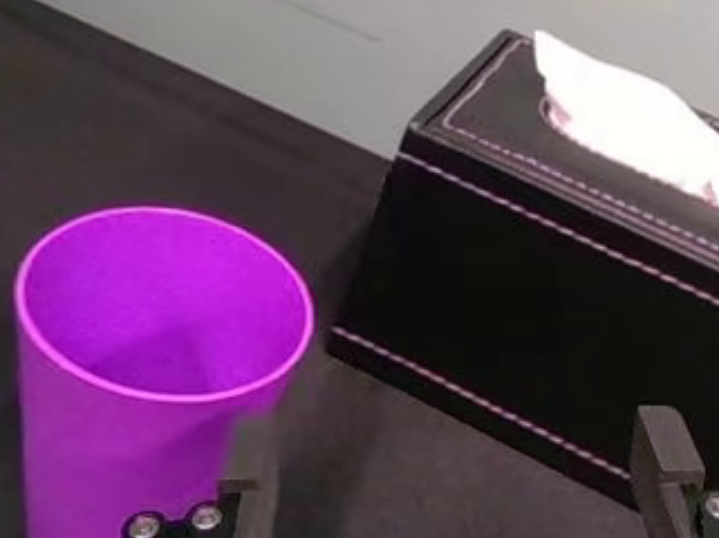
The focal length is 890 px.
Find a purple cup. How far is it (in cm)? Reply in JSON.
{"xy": [162, 321], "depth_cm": 23.2}
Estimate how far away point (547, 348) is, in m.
0.282
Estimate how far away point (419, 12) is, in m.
0.684
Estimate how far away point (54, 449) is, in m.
0.185
